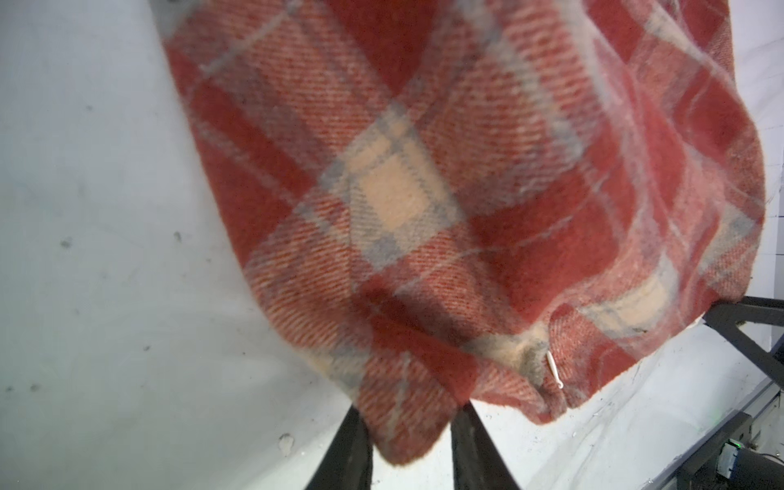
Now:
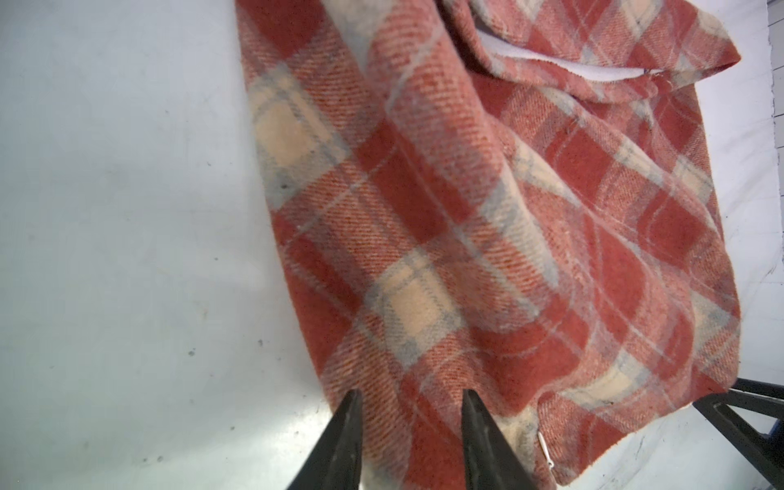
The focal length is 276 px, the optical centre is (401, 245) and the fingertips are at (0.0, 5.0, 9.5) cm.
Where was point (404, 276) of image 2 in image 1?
[378, 150]
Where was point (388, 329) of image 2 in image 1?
[355, 220]
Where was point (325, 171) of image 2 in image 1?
out of view
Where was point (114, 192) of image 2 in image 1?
out of view
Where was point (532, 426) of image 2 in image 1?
[544, 344]
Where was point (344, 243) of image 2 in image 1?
[285, 99]
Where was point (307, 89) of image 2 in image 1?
out of view
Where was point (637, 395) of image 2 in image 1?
[667, 315]
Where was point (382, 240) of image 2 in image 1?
[344, 95]
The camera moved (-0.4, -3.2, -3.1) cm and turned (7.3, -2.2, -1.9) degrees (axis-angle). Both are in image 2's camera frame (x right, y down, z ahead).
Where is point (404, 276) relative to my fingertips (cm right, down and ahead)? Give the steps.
In image 1: (378, 150)
Lens distortion: small
Without the rotation = (378, 150) rotated by (-7.3, 2.2, 1.9) degrees = (392, 188)
Shift in y = 188 - 276 = -88 px
Pixels from centre = 188 - 245 = -57 px
Depth = (focal length * move down - pixels from centre * move ahead) / shift = (276 * (-3.2) - (-57) * (-3.1)) / (-88) = (-883.2 - 176.7) / (-88) = -1059.9 / (-88) = 12.0 cm
Right of the camera = (x - centre x) * depth / focal length = (404 - 401) * 12.0 / 276 = 0.1 cm
Down from the camera = (y - centre y) * depth / focal length = (276 - 245) * 12.0 / 276 = 1.3 cm
Offset = (right, down, depth) - fingertips = (0.1, 1.3, 12.0) - (0.0, 5.0, 9.5) = (0.1, -3.7, 2.5) cm
Would closing now pinch that exact spot? no
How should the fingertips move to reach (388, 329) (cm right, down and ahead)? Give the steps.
In image 1: (355, 220)
Lens distortion: small, but non-square pixels can throw off triangulation
Estimated depth ≈ 12.9 cm
Right of the camera ≈ -0.6 cm
Down from the camera ≈ 3.7 cm
Offset = (right, down, depth) - fingertips = (-0.6, 3.7, 12.9) - (0.0, 5.0, 9.5) = (-0.6, -1.3, 3.4) cm
Would closing now pinch that exact spot? no
